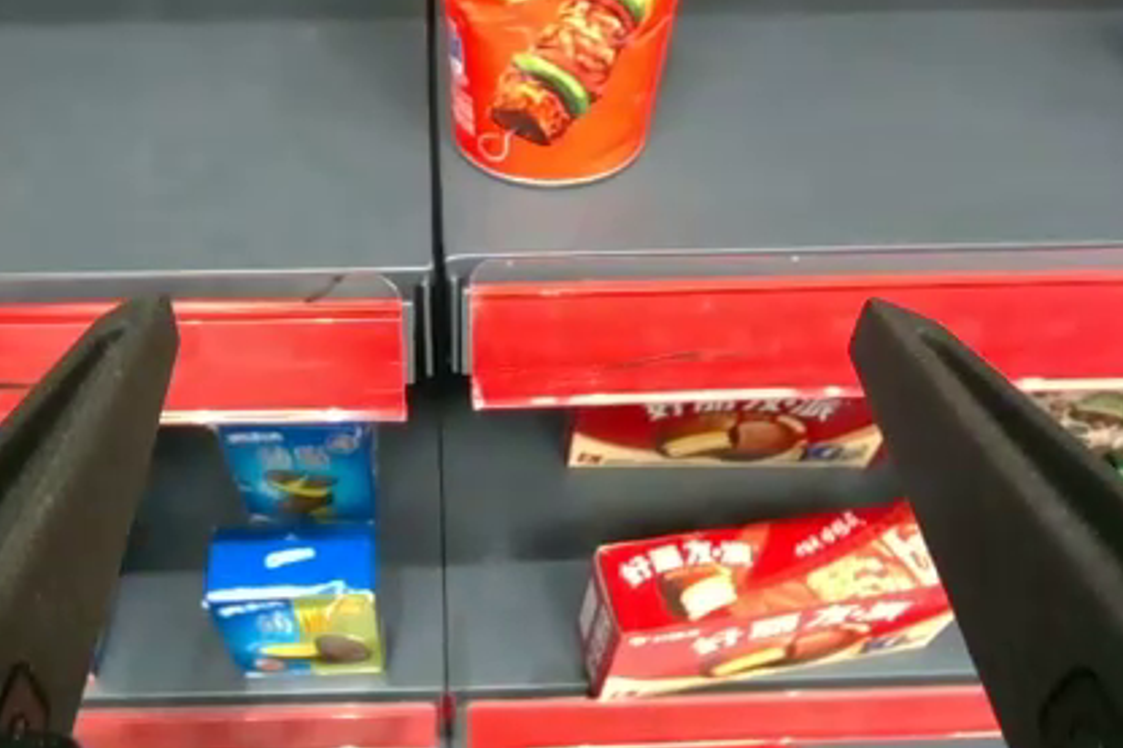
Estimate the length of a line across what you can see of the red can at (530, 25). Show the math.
True size ≈ 6.6 cm
Edge pixels: (446, 25), (670, 25)
Size in pixels = 670 - 446 = 224 px
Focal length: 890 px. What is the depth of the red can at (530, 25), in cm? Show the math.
Distance from the camera = focal length × true size / size in pixels = 890 × 6.6 / 224 = 26.2 cm
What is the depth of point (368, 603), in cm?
51.0
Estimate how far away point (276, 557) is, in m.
0.506
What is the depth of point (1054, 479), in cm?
9.0
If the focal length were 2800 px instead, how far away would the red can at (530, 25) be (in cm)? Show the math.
Distance from the camera = focal length × true size / size in pixels = 2800 × 6.6 / 224 = 82.5 cm
